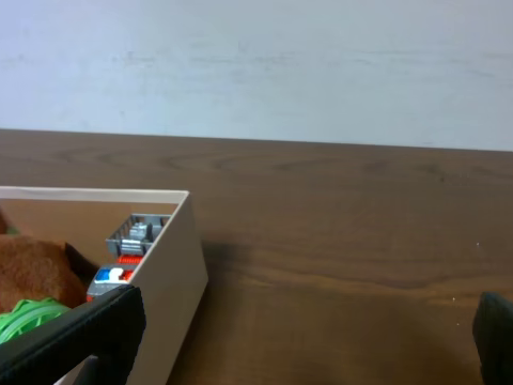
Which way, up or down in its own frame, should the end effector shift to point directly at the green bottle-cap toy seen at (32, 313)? down
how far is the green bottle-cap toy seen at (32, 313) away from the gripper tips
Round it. 0.21 meters
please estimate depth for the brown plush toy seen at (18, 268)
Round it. 0.24 meters
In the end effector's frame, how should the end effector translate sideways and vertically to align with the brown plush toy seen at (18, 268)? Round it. left 0.20 meters, down 0.08 meters
